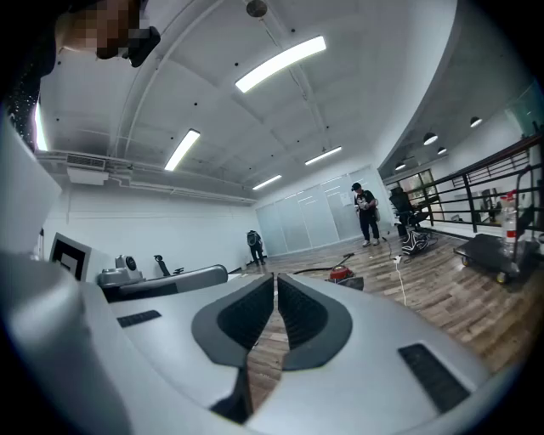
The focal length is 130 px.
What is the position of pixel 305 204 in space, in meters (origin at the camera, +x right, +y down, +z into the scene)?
(1.311, -0.440, 5.215)

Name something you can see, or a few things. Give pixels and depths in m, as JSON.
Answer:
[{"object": "vacuum cleaner", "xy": [342, 276], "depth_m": 1.214}]

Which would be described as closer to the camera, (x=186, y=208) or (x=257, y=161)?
(x=186, y=208)

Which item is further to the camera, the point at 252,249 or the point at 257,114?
the point at 252,249

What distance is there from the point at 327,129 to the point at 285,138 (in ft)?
4.893

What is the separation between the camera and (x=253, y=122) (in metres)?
2.902

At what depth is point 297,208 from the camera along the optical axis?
5.397 metres

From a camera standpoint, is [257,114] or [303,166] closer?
[257,114]

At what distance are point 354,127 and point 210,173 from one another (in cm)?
540.5

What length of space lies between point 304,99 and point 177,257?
16.992 ft

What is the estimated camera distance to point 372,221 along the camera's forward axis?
2904 mm

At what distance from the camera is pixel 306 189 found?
16.975 feet

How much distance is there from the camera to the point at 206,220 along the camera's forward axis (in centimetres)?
415.2

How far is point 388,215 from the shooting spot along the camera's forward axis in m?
3.746

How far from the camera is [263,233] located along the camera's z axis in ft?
20.320

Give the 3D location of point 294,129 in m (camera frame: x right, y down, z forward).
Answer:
(0.627, -2.598, 3.466)

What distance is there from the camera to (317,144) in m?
4.266

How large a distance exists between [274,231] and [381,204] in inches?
178.91
